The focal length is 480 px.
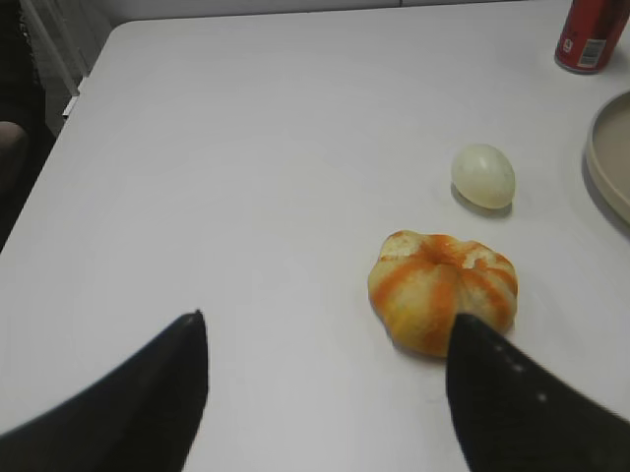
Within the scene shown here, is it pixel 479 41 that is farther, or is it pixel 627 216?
pixel 479 41

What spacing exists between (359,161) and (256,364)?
201mm

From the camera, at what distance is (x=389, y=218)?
0.393 meters

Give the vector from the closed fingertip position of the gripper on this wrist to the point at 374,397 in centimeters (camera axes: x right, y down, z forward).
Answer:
(3.5, 7.7, 18.7)

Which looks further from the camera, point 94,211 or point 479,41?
point 479,41

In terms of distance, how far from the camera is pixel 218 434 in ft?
0.996

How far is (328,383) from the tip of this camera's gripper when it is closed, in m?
0.207

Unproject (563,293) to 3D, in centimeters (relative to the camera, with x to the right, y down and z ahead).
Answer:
(17.3, 5.1, 34.0)

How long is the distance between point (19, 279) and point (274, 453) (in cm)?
24.5

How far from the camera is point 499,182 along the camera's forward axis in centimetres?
36.3

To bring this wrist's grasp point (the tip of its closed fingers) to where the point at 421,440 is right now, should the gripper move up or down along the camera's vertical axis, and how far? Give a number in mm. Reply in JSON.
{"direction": "down", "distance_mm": 96}

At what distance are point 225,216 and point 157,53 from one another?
0.905 ft

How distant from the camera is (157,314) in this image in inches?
13.99

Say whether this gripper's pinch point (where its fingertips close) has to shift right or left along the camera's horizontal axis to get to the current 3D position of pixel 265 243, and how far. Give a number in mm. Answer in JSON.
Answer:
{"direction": "left", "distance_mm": 42}

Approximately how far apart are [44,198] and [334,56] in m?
0.326

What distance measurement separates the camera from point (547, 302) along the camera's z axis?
337mm

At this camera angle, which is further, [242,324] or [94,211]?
[94,211]

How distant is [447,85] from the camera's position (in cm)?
49.6

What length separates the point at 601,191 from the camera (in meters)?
0.365

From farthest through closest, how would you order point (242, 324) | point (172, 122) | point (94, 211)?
1. point (172, 122)
2. point (94, 211)
3. point (242, 324)

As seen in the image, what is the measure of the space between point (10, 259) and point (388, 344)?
1.015 ft

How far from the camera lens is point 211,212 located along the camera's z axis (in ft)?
1.346

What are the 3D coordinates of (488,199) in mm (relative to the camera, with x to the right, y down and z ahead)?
(132, -16, 370)

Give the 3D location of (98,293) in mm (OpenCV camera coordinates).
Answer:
(-164, 56, 369)

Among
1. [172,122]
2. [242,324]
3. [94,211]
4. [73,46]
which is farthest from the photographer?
[73,46]

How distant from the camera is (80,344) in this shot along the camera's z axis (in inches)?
13.61

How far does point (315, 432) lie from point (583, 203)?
0.888 ft
